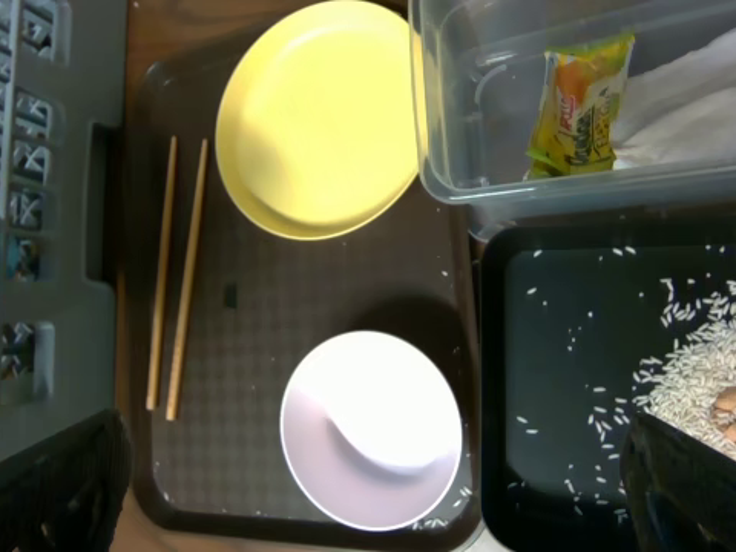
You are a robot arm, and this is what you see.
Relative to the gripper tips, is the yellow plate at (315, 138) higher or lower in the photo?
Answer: higher
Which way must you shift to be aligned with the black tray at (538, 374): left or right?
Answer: right
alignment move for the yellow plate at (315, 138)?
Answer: left 4.5 centimeters, up 0.5 centimeters
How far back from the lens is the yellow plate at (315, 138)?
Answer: approximately 39.1 centimeters
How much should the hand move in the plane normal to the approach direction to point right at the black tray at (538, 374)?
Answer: right 10.7 centimeters, down 11.9 centimeters
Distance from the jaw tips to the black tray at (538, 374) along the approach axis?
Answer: approximately 19.0 centimeters
